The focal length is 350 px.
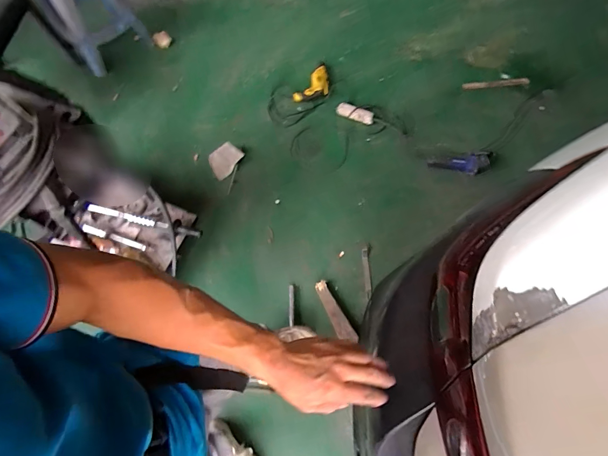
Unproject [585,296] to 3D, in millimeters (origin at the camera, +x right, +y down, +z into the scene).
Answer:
(294, 71, 366)

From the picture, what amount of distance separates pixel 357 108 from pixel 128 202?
3.829 ft

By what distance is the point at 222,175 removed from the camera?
5.566 ft

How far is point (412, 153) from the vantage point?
5.588ft

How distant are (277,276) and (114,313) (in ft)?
3.632

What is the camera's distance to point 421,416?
1.684 ft

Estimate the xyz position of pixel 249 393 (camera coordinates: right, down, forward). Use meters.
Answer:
(-0.196, 0.591, 1.254)

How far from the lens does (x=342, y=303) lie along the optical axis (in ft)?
4.542

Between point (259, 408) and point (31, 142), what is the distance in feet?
3.539

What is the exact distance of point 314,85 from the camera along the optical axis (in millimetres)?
1806

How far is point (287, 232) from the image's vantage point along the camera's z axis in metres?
1.545

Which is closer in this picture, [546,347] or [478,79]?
[546,347]

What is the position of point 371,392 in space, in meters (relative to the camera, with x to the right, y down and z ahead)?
(0.086, 0.212, 0.450)

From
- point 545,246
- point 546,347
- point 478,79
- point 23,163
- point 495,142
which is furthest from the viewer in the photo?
point 478,79

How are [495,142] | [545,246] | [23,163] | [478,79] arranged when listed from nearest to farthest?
[545,246] → [23,163] → [495,142] → [478,79]

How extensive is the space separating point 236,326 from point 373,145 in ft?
4.843

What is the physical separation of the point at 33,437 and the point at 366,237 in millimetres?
1346

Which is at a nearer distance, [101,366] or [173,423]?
[101,366]

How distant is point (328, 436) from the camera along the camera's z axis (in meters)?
1.238

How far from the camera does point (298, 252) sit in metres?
1.484

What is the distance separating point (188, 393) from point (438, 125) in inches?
67.44

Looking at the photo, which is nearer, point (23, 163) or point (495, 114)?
point (23, 163)

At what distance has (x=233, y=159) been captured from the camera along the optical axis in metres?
1.701
